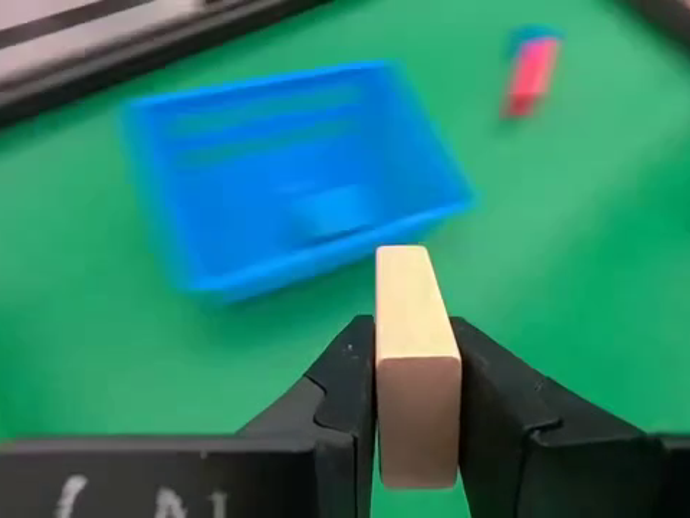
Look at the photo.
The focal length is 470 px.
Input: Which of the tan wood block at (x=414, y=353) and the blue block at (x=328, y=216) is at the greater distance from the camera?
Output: the blue block
